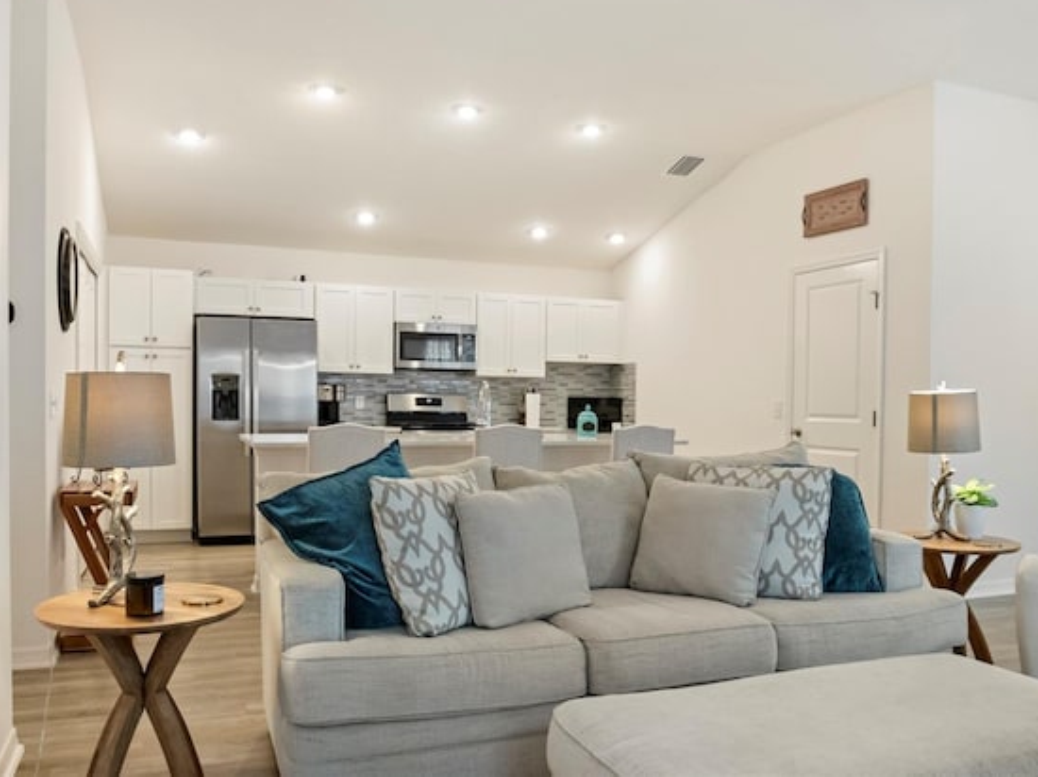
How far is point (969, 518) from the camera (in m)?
3.555
